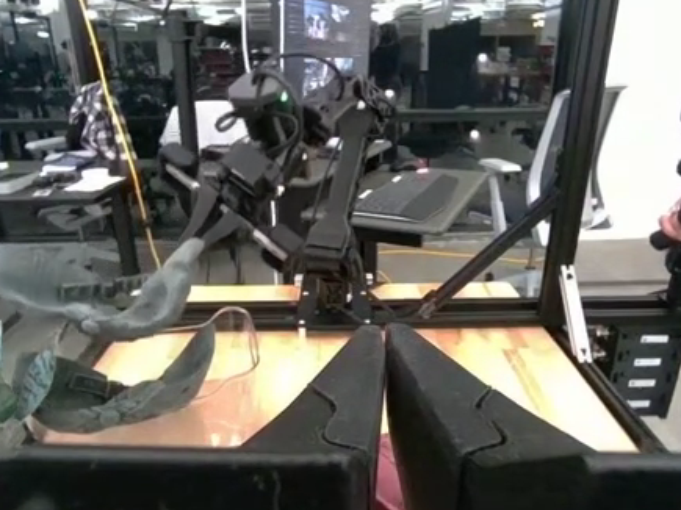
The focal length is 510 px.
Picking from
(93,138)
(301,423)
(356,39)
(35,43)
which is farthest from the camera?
(35,43)

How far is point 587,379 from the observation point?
72.5 cm

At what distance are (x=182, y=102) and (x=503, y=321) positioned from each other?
993 mm

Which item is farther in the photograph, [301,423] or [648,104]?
[648,104]

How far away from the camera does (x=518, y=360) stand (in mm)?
763

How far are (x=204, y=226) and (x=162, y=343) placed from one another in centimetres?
36.0

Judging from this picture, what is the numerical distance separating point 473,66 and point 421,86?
367mm

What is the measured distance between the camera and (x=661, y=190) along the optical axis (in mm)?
3310

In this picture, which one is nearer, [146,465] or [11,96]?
[146,465]

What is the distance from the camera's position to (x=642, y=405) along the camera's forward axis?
89.5 centimetres

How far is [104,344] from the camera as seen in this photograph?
80.0 centimetres

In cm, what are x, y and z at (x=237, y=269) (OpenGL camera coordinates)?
(-59.4, -8.5, -290.7)

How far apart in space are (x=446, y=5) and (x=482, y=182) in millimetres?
2264

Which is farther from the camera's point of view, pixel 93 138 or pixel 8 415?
pixel 93 138

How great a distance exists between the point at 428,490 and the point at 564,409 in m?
0.671

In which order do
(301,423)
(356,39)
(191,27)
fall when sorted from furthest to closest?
1. (356,39)
2. (191,27)
3. (301,423)

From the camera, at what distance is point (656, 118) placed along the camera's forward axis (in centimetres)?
316.5

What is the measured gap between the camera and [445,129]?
11.585ft

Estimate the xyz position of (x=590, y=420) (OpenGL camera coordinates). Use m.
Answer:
(0.316, -0.209, -0.639)

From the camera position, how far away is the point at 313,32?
128.8 centimetres

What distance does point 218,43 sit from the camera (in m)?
3.098

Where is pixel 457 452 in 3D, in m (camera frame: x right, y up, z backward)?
(0.014, -0.024, -0.060)

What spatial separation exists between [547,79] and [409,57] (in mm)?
949
